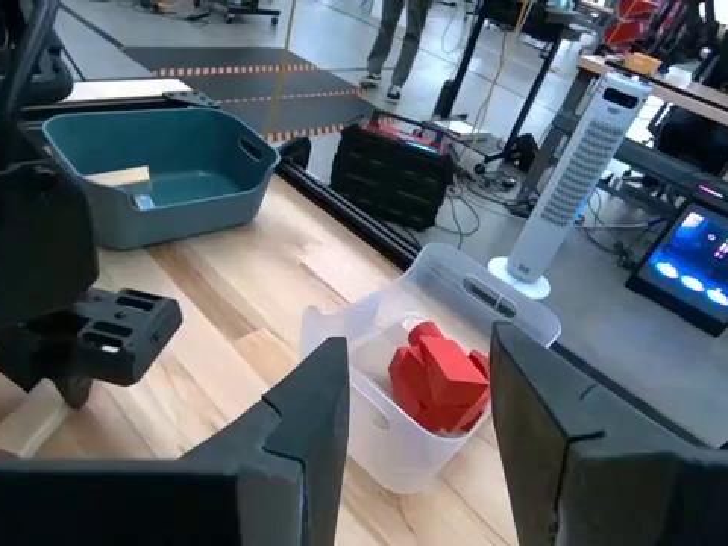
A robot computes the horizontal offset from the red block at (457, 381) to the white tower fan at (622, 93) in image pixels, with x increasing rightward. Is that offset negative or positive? positive
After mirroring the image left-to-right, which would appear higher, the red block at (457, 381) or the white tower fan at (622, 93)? the white tower fan
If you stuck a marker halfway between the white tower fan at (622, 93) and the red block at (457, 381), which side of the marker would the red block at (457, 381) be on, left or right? left
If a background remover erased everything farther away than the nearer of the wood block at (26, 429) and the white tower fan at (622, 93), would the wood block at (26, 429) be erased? no
